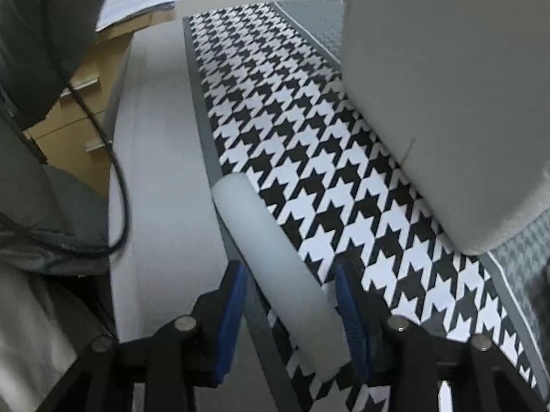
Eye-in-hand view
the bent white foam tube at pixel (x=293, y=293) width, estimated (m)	0.022
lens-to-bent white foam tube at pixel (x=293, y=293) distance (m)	0.118
